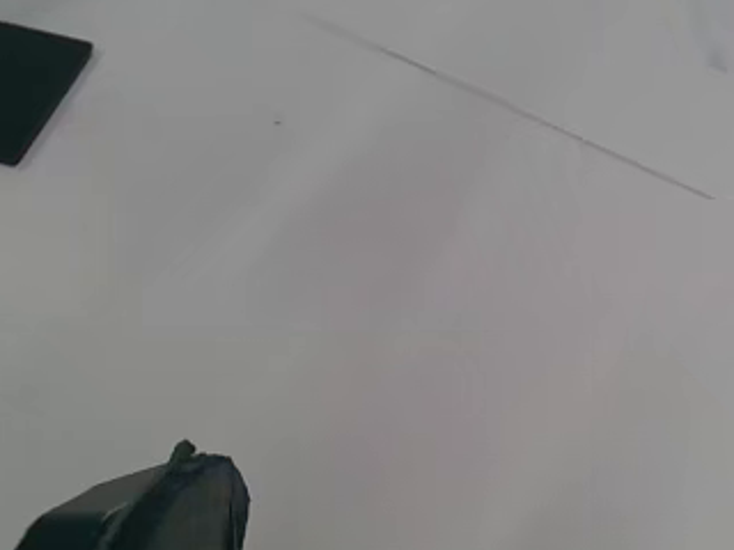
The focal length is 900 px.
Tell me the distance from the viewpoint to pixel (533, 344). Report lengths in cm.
22.2 cm
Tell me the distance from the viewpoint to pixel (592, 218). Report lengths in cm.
25.2 cm
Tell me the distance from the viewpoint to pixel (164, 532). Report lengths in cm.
7.5 cm
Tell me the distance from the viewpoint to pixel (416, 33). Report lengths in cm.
29.7 cm
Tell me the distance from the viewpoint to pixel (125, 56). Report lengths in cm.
27.9 cm
